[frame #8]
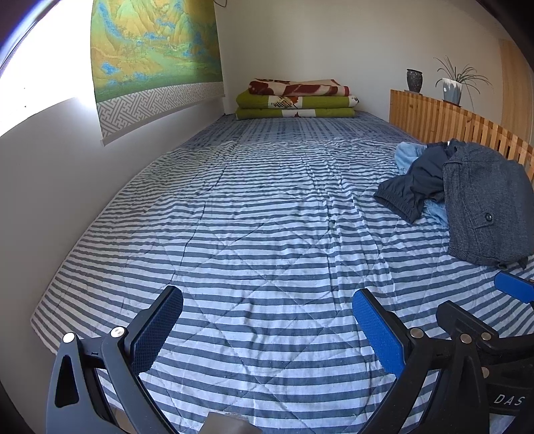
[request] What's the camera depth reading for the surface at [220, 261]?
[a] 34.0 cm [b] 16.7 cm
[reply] [a] 34.0 cm
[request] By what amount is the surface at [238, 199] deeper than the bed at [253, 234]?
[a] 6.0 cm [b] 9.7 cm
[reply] [b] 9.7 cm
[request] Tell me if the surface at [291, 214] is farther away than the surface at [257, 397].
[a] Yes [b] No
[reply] [a] Yes
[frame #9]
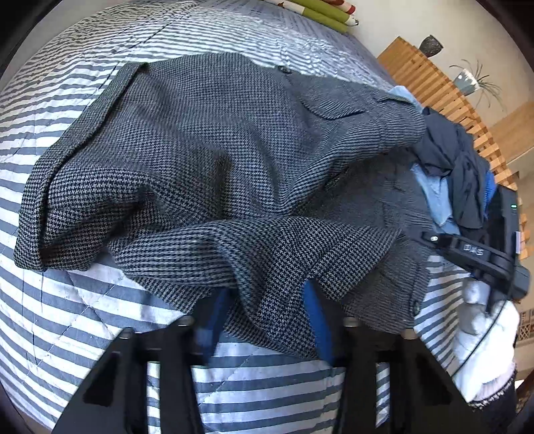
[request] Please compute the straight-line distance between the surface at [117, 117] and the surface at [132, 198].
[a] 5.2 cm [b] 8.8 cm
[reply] [b] 8.8 cm
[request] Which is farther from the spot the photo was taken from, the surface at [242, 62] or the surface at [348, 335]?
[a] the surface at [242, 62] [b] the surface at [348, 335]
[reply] [a] the surface at [242, 62]
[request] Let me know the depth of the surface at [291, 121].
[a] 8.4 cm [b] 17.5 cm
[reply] [b] 17.5 cm
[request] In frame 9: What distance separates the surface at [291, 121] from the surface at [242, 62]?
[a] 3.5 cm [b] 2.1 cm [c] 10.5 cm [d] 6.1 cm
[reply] [c] 10.5 cm
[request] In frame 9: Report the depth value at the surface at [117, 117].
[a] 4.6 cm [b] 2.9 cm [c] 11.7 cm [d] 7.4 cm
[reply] [c] 11.7 cm
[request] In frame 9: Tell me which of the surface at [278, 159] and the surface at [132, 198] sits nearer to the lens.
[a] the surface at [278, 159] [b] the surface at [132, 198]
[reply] [b] the surface at [132, 198]
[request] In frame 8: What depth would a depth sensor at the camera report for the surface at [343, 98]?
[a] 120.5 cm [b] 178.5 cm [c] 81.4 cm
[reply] [a] 120.5 cm
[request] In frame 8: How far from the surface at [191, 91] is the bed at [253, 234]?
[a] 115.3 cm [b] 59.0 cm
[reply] [a] 115.3 cm
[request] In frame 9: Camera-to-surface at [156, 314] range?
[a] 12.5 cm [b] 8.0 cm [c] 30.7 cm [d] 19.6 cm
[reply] [a] 12.5 cm
